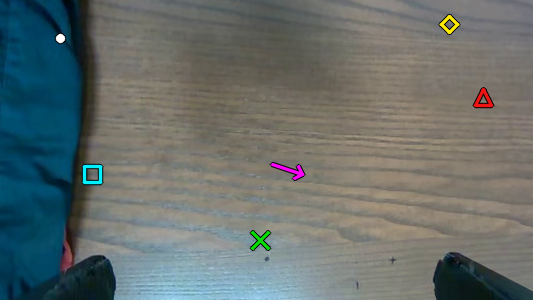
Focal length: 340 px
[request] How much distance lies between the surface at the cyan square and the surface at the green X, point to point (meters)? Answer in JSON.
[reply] {"answer_m": 0.144}
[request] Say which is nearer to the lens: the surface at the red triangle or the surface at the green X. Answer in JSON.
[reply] {"answer": "surface at the green X"}
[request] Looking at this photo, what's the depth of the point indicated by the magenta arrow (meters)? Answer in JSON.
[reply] {"answer_m": 0.295}
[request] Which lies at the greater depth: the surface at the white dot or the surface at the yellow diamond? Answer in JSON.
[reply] {"answer": "surface at the yellow diamond"}
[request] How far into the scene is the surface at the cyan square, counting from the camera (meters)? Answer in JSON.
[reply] {"answer_m": 0.273}
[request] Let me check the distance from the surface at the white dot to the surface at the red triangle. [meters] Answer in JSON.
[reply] {"answer_m": 0.368}
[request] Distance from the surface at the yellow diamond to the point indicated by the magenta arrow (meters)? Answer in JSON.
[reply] {"answer_m": 0.212}
